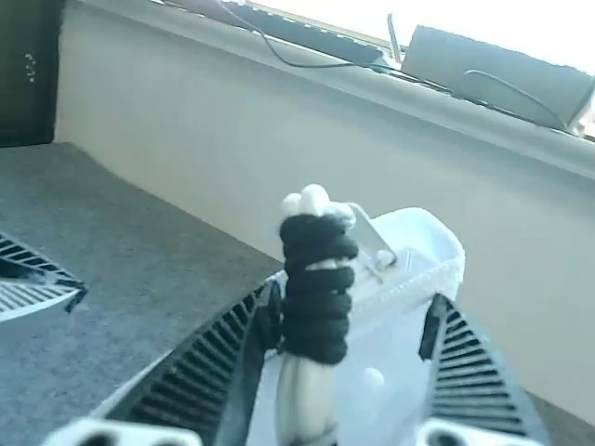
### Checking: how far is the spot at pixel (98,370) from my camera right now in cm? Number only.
26.7

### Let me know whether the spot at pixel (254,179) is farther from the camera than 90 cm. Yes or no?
No

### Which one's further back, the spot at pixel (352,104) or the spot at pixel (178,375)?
spot at pixel (352,104)

